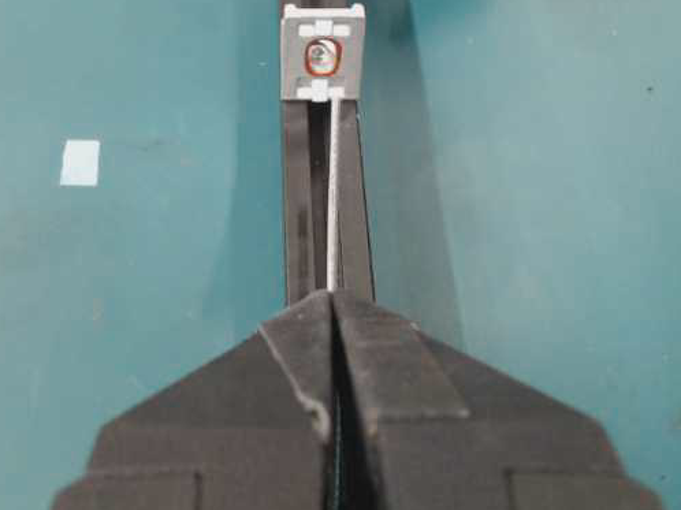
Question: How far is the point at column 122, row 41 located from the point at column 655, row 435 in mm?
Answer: That's roughly 203 mm.

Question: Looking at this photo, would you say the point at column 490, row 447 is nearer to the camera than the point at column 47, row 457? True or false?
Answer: True

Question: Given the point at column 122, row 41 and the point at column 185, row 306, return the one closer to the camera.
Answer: Closer: the point at column 185, row 306

